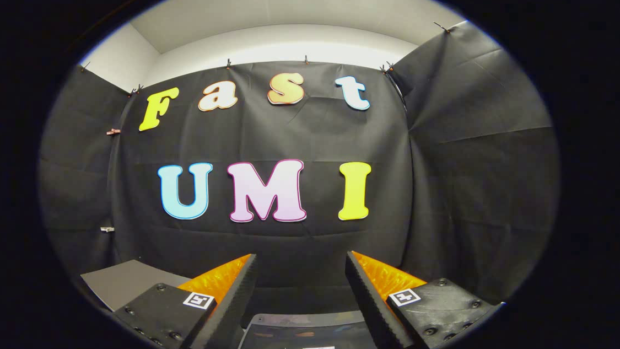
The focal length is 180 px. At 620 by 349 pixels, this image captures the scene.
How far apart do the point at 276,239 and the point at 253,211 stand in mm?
172

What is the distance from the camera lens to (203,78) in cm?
79.4

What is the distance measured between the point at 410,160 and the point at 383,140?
17.8 cm

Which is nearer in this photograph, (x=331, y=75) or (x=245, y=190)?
(x=245, y=190)

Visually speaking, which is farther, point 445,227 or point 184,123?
point 184,123

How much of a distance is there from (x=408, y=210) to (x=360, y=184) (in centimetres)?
30.2

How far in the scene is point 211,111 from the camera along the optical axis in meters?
0.77

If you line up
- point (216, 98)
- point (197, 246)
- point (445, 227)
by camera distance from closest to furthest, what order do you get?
point (445, 227) < point (197, 246) < point (216, 98)

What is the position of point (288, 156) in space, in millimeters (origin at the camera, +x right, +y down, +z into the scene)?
(-93, -89, 784)

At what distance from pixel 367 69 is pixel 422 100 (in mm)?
451

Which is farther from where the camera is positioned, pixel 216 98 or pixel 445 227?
pixel 216 98

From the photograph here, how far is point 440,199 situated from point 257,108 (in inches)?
38.32

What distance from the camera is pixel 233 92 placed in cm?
79.7

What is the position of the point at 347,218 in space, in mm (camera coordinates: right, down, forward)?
(169, 224, 774)

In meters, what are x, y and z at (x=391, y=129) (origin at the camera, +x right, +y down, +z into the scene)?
(0.413, -0.264, 0.832)

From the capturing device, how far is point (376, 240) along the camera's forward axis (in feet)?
2.53

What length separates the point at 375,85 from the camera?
89.1 cm

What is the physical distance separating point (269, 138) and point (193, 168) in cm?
39.8

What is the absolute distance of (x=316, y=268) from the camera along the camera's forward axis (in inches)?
28.57

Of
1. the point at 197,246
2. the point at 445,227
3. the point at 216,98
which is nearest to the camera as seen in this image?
the point at 445,227

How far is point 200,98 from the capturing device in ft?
2.54

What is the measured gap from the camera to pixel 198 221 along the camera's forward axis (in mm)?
699

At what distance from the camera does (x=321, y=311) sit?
68.5 centimetres
